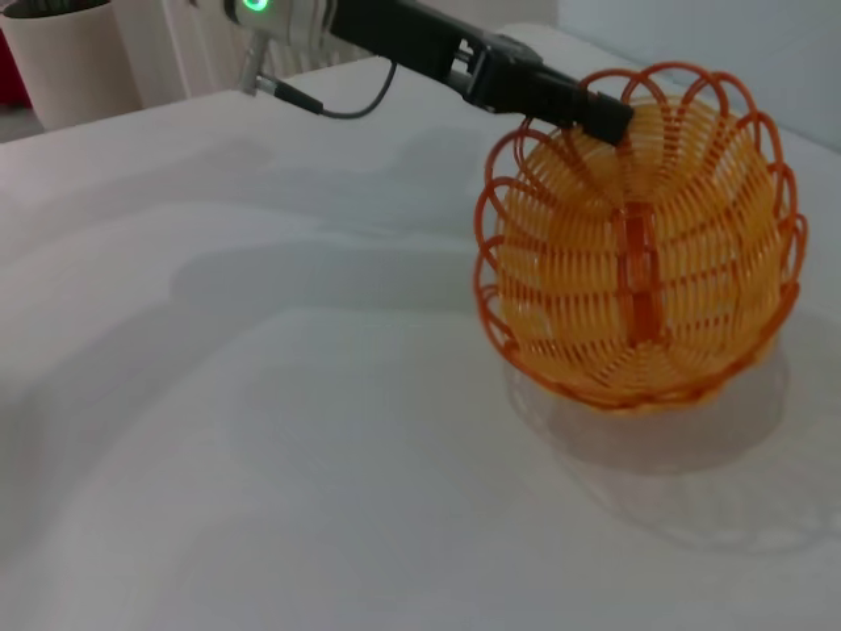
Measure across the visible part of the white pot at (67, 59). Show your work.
True size: about 21.0 cm
Opposite edges: (20, 72), (122, 41)
Size in the image = sqrt((122 - 20)^2 + (72 - 41)^2) = 107 px
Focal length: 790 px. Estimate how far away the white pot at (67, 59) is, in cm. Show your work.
Distance from the camera = focal length * true size / size in the image = 790 * 21.0 / 107 = 155.0 cm
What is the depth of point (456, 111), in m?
0.639
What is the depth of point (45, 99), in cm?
159.6
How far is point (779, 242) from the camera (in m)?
0.337
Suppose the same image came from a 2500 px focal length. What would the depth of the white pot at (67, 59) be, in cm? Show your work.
Distance from the camera = focal length * true size / size in the image = 2500 * 21.0 / 107 = 490.7 cm
